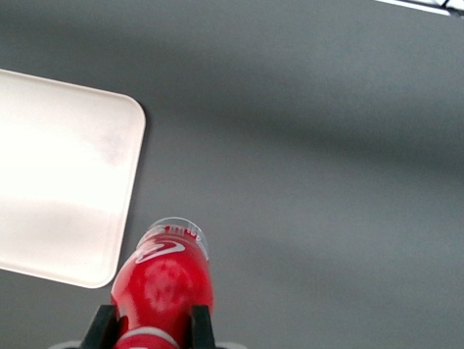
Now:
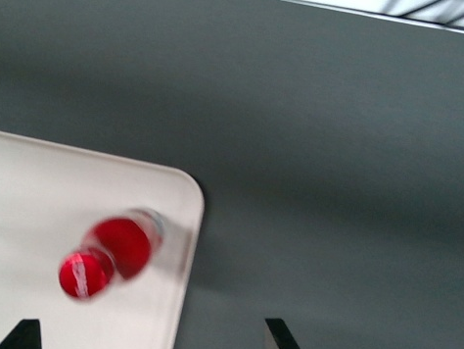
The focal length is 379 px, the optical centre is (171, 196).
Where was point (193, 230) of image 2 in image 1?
[138, 143]
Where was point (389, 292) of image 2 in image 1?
[283, 188]
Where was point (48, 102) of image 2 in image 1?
[24, 43]
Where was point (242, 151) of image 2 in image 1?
[174, 81]
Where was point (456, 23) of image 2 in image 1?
out of view
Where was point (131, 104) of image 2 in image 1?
[89, 44]
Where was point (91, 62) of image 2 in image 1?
[57, 10]
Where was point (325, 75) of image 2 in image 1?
[237, 22]
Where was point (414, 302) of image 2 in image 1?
[301, 195]
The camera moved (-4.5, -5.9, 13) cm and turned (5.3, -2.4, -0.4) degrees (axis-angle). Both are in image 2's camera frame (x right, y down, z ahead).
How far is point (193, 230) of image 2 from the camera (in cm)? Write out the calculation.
Match in image 1: (138, 143)
Lens distortion: small
Corrected for the turn = (138, 143) rotated by (-5.3, 2.4, 0.4) degrees = (154, 178)
Disparity in y = 178 - 230 = -52 px
Pixels from centre = 178 - 196 = -18 px
Depth = (focal length * move down - pixels from centre * move ahead) / disparity = (379 * (-5.9) - (-18) * 13) / (-52) = (-2236.1 - (-234)) / (-52) = -2002.1 / (-52) = 38.5 cm
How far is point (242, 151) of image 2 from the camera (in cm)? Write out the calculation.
Match in image 1: (174, 81)
Lens distortion: small
Corrected for the turn = (174, 81) rotated by (-5.3, 2.4, 0.4) degrees = (190, 118)
Disparity in x = 190 - 242 = -52 px
Pixels from centre = 190 - 171 = 19 px
Depth = (focal length * move right - pixels from centre * move ahead) / disparity = (379 * (-4.5) - 19 * 13) / (-52) = (-1705.5 - 247) / (-52) = -1952.5 / (-52) = 37.5 cm
